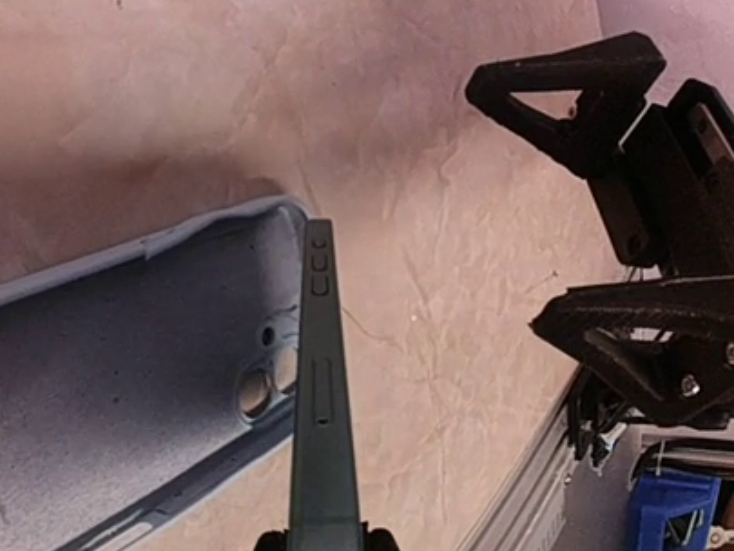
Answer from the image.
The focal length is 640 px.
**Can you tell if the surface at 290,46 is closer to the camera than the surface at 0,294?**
No.

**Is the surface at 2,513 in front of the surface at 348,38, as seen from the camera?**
Yes.

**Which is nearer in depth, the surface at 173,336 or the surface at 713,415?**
surface at 173,336

